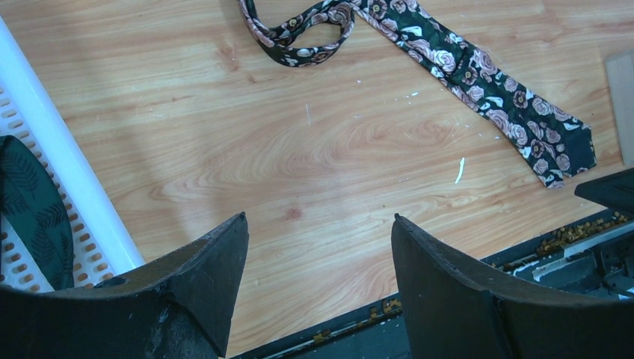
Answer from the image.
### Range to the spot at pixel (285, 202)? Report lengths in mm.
Around 327 mm.

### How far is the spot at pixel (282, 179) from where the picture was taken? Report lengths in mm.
327 mm, roughly.

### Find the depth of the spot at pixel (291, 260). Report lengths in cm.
The camera is 32.5 cm from the spot at pixel (291, 260).

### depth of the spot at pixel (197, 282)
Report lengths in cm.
That's 8.5 cm.

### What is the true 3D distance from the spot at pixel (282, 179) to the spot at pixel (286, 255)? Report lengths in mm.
Approximately 77 mm.

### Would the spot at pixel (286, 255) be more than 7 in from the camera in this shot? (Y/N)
Y

